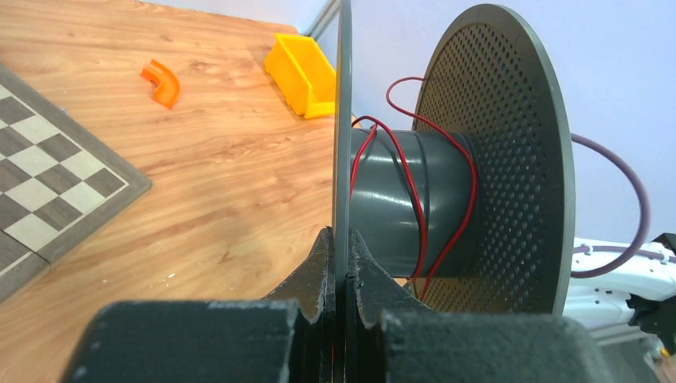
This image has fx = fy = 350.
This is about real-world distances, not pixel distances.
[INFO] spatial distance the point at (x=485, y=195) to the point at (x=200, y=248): 16.5 in
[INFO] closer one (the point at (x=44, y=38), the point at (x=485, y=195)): the point at (x=485, y=195)
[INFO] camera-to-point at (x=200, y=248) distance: 18.4 in
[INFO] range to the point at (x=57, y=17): 19.9 in
